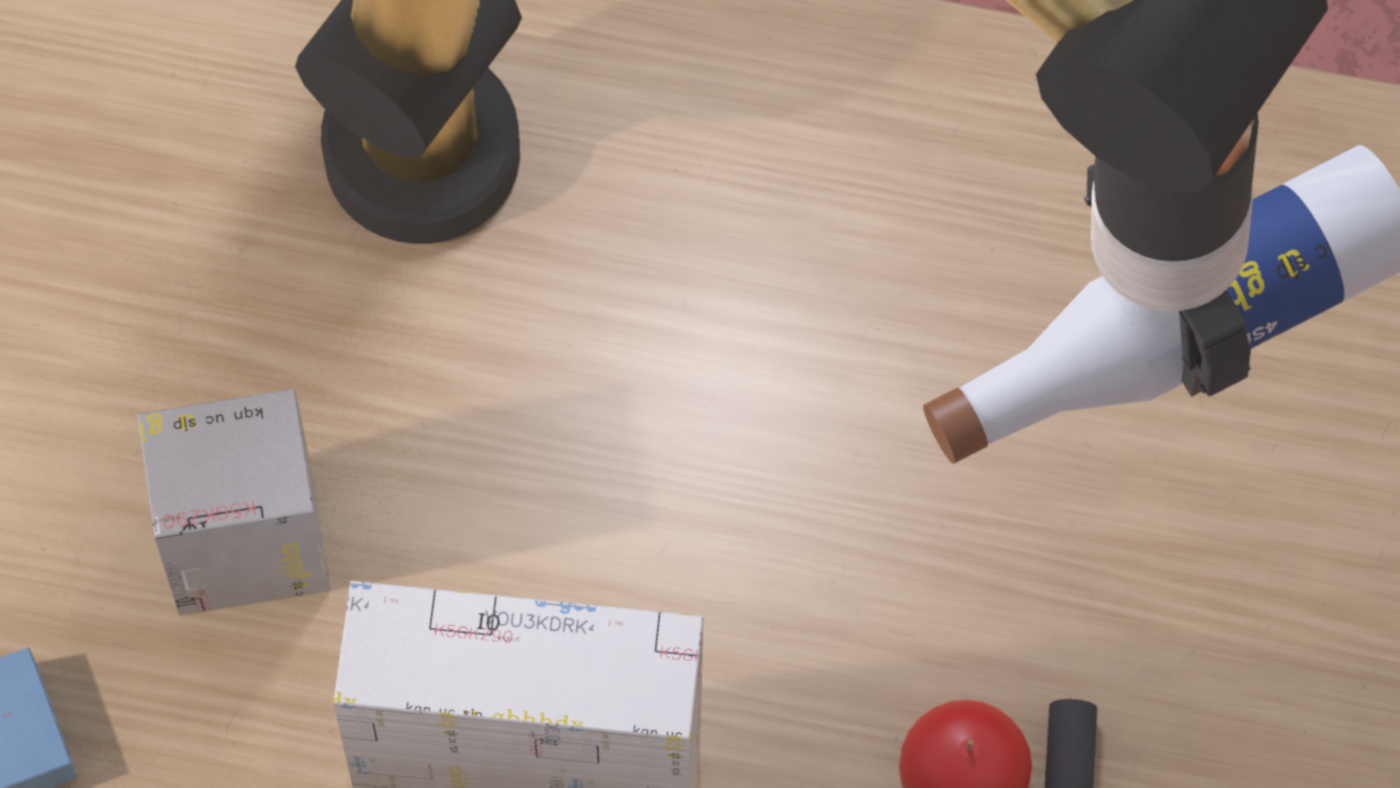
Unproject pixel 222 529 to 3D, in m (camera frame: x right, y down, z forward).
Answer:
(-0.237, 0.067, 2.224)

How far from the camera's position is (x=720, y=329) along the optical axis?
239.1 cm

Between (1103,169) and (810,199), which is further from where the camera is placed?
(810,199)

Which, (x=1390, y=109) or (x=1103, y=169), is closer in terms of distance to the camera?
(x=1103, y=169)

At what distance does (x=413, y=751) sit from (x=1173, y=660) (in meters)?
0.426

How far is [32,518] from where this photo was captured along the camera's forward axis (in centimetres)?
234.9

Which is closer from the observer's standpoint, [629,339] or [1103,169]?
[1103,169]

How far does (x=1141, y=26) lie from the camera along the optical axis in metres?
1.718

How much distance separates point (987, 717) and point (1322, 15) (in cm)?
59.0

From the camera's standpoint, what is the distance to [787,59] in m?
2.450

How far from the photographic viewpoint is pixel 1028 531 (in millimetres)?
2351

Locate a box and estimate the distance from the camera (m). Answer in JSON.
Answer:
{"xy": [516, 692], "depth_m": 2.083}

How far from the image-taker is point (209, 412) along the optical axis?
7.354 ft

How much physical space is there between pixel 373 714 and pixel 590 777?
0.397 ft

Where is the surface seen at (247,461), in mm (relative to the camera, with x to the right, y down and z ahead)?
(-225, 34, 2232)

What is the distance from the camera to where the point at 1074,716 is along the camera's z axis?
7.503 ft

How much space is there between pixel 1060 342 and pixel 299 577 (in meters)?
0.494

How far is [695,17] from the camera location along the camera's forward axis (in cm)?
245.9
